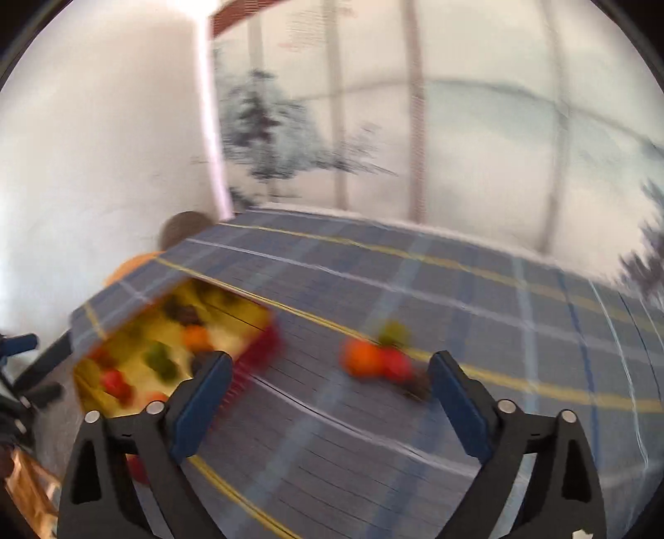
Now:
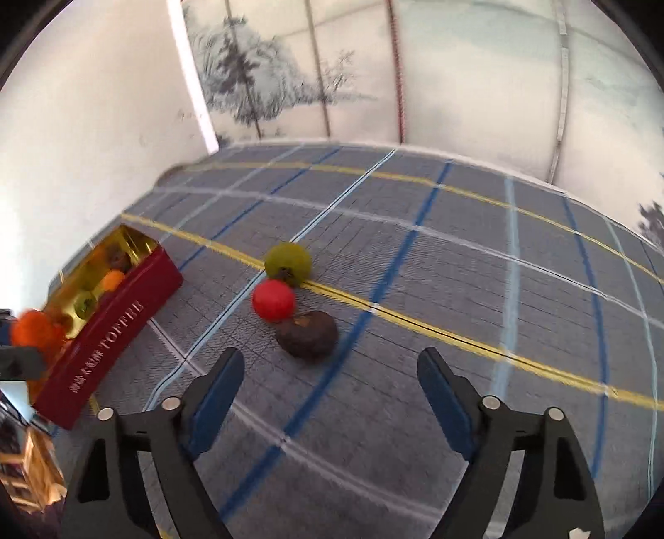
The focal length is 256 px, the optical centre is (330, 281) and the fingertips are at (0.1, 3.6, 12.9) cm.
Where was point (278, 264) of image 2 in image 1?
[391, 338]
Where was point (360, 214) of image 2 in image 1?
[420, 294]
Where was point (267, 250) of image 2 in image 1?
[362, 323]
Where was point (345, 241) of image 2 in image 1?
[421, 318]
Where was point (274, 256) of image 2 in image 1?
[386, 331]
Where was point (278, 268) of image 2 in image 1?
[392, 341]
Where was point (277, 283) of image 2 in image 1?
[393, 352]
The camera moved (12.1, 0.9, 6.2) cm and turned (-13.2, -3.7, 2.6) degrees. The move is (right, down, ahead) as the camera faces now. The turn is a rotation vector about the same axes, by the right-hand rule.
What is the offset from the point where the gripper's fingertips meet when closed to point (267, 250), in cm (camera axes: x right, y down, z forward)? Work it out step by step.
Same point in image 1: (362, 323)
Lens distortion: small
With the camera's turn undone = (362, 323) rotated by (13.2, 3.7, -2.6) degrees = (379, 262)
Shift in x = 379 - 267 = 112 px
Pixels from centre = 379 - 330 = 49 px
Depth = (focal length × move right - pixels from centre × move ahead) / shift = (256 × 12.1 - 49 × 6.2) / 112 = (3097.6 - 303.8) / 112 = 2793.8 / 112 = 24.9 cm
Right of the camera ≈ -6.3 cm
Down from the camera ≈ -3.1 cm
From the fingertips = (right, down, depth) - fingertips = (-6.3, -3.1, 24.9) - (0.1, 3.6, 12.9) = (-6.4, -6.7, 12.0) cm
Between the fingers? no
